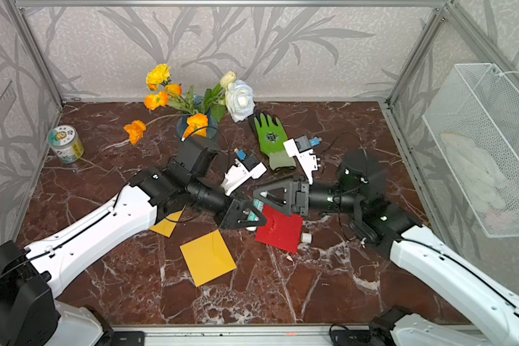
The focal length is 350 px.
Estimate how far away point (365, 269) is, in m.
0.86
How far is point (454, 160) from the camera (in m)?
0.81
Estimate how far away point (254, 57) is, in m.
1.15
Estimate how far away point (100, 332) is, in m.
0.63
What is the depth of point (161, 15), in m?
1.03
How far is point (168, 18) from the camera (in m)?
1.03
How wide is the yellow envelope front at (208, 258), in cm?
11.2
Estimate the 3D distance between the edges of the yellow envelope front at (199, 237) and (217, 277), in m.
0.11
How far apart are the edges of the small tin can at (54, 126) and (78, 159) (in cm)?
11.9
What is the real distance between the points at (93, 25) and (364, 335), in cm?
106.2
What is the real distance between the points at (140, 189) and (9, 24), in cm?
73.8
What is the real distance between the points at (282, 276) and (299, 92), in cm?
65.2
